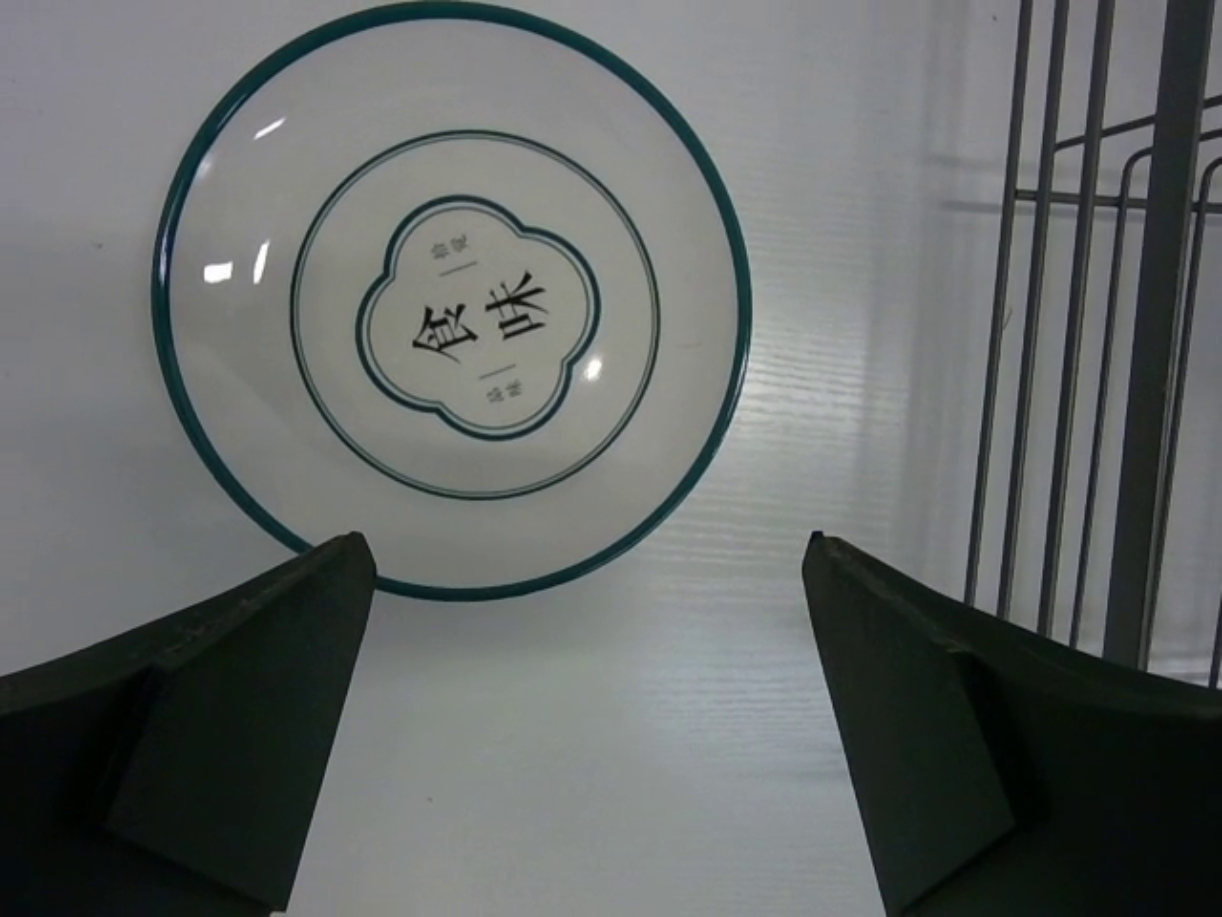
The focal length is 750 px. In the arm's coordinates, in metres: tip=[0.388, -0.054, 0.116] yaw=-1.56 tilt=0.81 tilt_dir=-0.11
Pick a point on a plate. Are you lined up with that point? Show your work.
Plate: at (451, 287)
Where the gripper would land, going straight down: (555, 495)
Gap right in the picture ≈ -0.033 m
Gap up in the picture ≈ 0.067 m
Picture right, in the arm's axes = (cos(yaw), sin(yaw)) = (cos(-1.56), sin(-1.56)) = (0.011, -1.000)
Picture up, in the arm's axes = (-sin(yaw), cos(yaw)) = (1.000, 0.011)
Move = gap right × picture right + gap up × picture up = -0.033 × (0.011, -1.000) + 0.067 × (1.000, 0.011) = (0.067, 0.034) m
New position = tip + move = (0.388, -0.054) + (0.067, 0.034) = (0.455, -0.020) m
Length of the move = √(0.067² + 0.034²) = 0.075 m
Lined up (within 0.02 m)? 0.075 ≥ 0.02, so no
